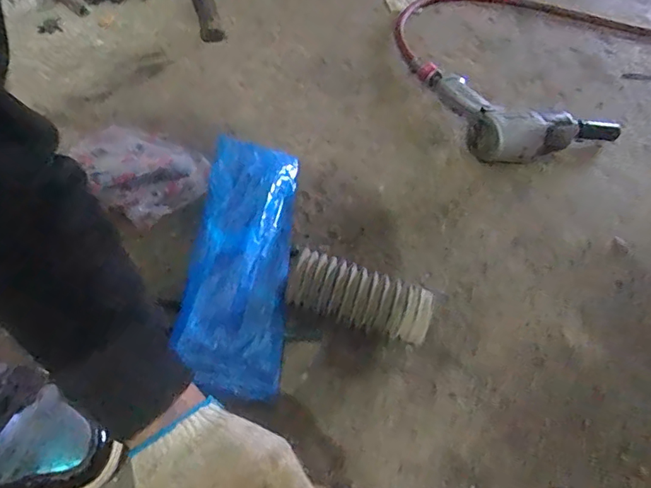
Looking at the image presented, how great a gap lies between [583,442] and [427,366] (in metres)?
0.161

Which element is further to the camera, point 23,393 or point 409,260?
point 409,260

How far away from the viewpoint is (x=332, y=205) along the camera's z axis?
2.062ft

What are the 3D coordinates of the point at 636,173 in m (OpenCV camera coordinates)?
(0.445, -0.101, 0.694)

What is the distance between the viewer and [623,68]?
0.847 meters

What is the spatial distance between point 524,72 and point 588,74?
0.438ft

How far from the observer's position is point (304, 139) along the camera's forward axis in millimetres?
715

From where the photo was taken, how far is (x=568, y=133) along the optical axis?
685mm

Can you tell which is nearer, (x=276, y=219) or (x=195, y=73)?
(x=276, y=219)

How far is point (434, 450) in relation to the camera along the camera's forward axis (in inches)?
17.46

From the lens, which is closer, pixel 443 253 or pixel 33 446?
pixel 33 446

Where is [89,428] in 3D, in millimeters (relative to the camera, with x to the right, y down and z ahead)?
(-189, 148, 388)

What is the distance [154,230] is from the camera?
1.845 feet

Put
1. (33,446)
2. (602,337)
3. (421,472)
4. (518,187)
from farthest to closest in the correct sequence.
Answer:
(518,187), (602,337), (421,472), (33,446)

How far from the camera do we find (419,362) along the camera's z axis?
1.614 ft

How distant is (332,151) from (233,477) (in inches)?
19.17

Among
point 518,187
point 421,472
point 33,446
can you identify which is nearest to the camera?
point 33,446

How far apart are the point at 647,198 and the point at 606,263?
147 millimetres

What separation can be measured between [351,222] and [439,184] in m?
0.145

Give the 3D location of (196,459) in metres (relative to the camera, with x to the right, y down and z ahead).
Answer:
(-0.084, 0.140, 0.315)

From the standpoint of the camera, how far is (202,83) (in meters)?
0.768

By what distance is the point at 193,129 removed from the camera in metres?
0.691

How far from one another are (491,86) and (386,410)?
589 mm
